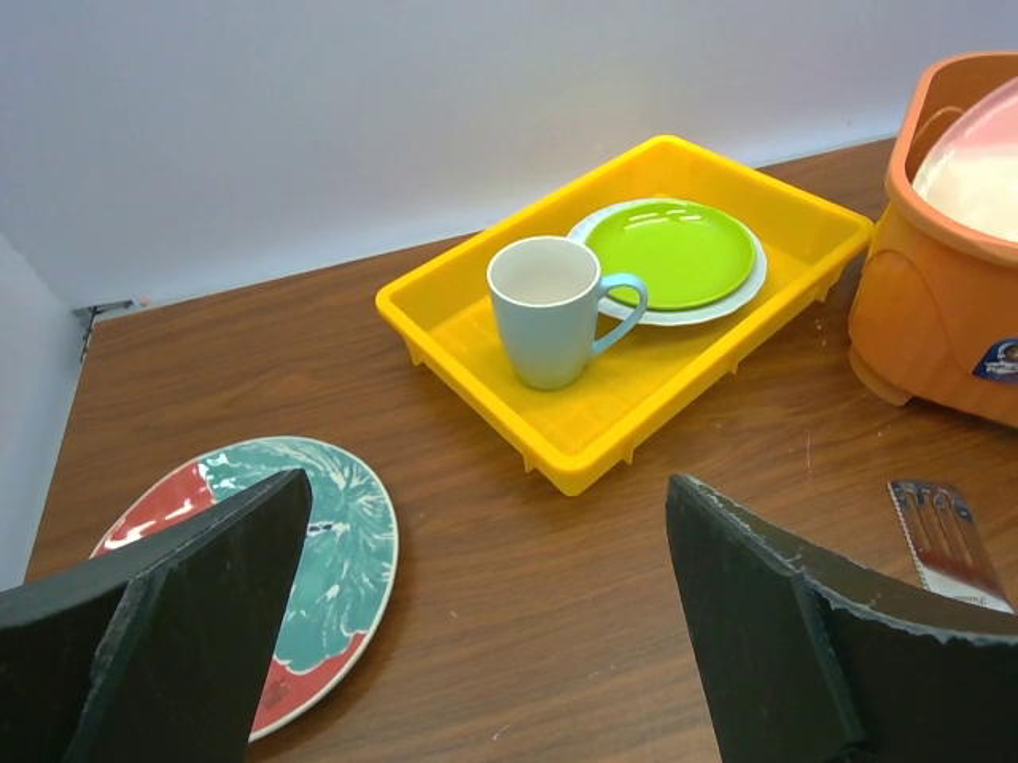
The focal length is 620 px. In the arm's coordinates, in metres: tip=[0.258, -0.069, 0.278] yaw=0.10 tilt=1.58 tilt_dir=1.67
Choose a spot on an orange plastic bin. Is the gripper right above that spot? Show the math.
Orange plastic bin: at (934, 309)
Spot straight below the gripper: (548, 747)
Gap right in the picture ≈ 0.264 m
Gap up in the picture ≈ 0.221 m
Picture right, in the arm's axes = (cos(yaw), sin(yaw)) = (cos(0.10), sin(0.10)) = (0.995, 0.100)
Picture up, in the arm's axes = (-sin(yaw), cos(yaw)) = (-0.100, 0.995)
Move = gap right × picture right + gap up × picture up = 0.264 × (0.995, 0.100) + 0.221 × (-0.100, 0.995) = (0.241, 0.246) m
Goal = tip + move = (0.258, -0.069) + (0.241, 0.246) = (0.499, 0.177) m
Length of the move = √(0.241² + 0.246²) = 0.344 m
Lined up (within 0.02 m)? 0.344 ≥ 0.02, so no
